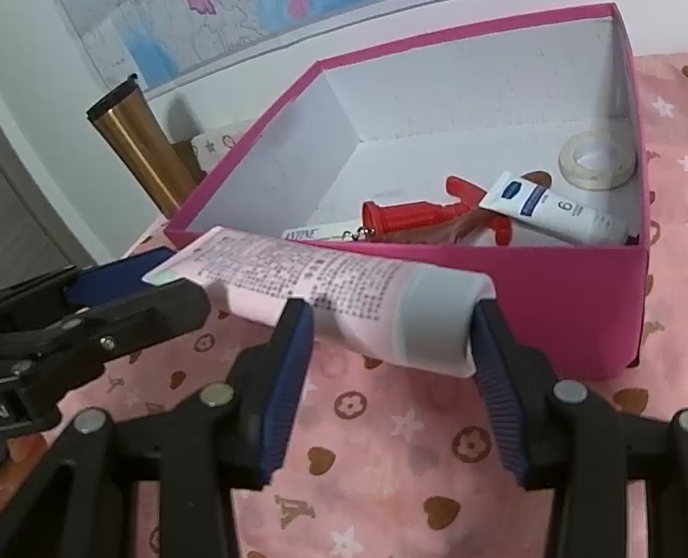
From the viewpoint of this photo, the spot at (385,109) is 41.4 cm away.
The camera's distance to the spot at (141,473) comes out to 7.4 cm.
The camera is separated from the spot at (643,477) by 6.4 cm.
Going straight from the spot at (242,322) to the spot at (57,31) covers 75.4 cm.
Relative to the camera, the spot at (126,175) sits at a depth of 91.4 cm.
